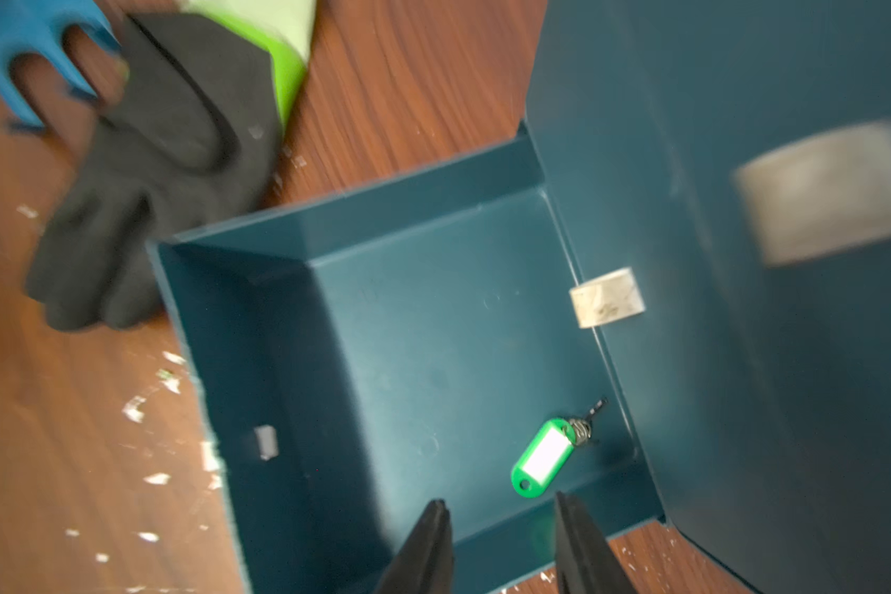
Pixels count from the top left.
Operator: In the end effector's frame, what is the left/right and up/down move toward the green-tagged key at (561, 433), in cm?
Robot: Right by 4.6cm, then down by 6.9cm
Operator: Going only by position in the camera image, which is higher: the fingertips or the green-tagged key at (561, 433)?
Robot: The green-tagged key at (561, 433)
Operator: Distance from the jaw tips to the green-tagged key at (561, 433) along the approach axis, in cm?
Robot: 10.3cm
